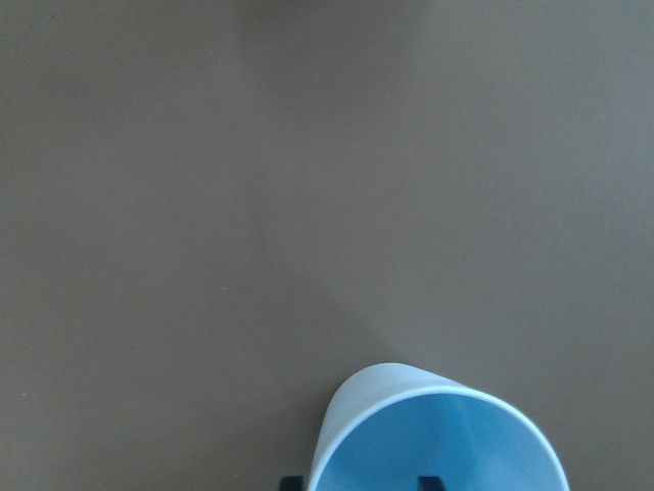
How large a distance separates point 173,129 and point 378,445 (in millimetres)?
168

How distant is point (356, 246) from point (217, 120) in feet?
0.278

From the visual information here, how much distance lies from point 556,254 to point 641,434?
0.091 metres

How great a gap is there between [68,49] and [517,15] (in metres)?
0.206

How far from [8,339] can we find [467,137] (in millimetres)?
224

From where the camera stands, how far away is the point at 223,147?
0.214 meters

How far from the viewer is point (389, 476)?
0.688ft

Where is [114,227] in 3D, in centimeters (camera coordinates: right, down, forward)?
(-9.4, -0.9, 21.1)

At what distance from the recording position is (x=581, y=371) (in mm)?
217

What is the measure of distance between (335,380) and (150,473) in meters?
0.090

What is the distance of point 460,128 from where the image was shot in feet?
0.718

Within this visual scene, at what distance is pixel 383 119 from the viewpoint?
0.218 m

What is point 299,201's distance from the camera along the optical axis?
0.704 ft

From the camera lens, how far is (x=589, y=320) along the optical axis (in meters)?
0.218

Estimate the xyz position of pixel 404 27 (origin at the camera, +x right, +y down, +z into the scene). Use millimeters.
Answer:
(35, -102, 219)

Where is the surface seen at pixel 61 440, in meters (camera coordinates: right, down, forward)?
(-0.116, 0.084, 0.207)

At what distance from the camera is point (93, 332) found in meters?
0.209

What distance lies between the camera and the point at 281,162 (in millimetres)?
215
